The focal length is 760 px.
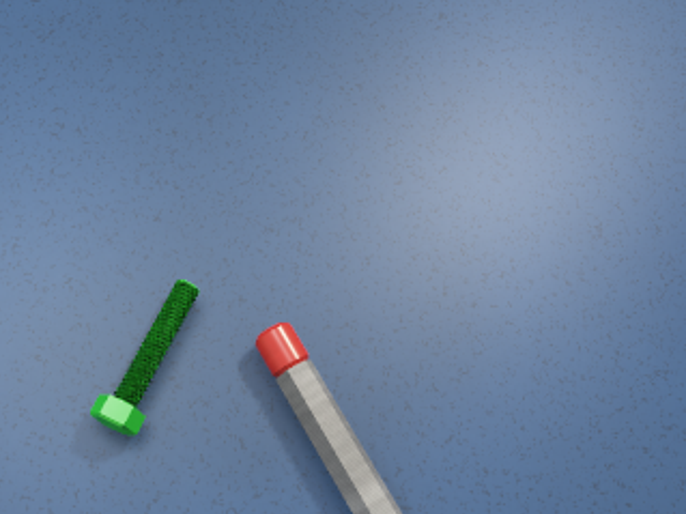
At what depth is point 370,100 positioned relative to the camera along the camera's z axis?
20.3 centimetres

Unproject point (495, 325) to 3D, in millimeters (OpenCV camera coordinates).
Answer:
(36, 16, 185)

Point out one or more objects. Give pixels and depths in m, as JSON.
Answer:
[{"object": "pencil", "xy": [373, 506], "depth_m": 0.154}, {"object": "bolt", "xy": [145, 364], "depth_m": 0.156}]

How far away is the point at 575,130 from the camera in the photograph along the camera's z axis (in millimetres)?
214

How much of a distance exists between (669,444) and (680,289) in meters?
0.041

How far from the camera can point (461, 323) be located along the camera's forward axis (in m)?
0.183

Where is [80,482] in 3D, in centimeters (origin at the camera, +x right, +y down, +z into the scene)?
(-5.4, 4.6, 15.1)

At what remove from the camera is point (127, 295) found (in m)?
0.168

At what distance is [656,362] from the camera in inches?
7.50

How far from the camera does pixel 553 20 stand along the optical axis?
0.228 meters

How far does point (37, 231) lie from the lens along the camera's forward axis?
0.555ft

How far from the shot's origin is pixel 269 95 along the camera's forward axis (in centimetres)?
19.7
